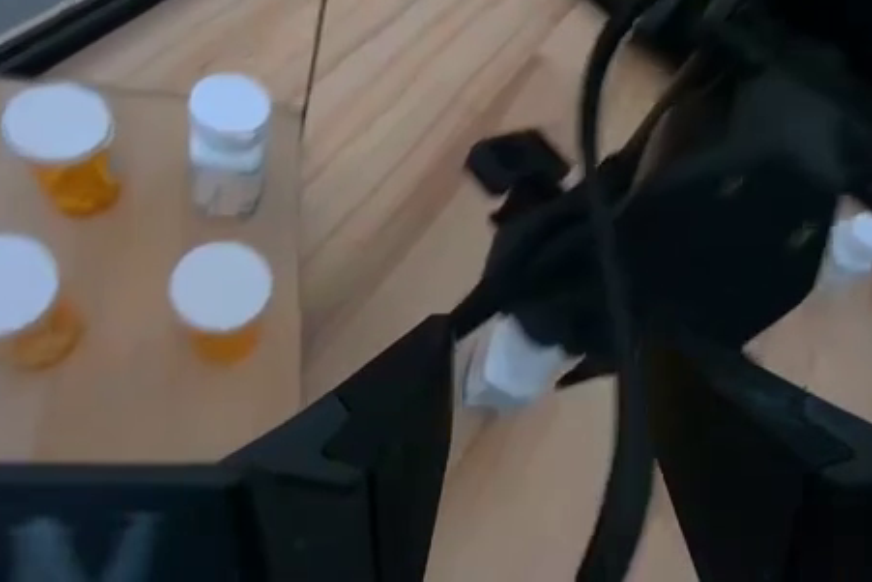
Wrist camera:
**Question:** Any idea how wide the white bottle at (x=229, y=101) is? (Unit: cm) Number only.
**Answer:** 3.7

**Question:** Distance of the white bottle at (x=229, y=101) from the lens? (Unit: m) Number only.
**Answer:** 0.323

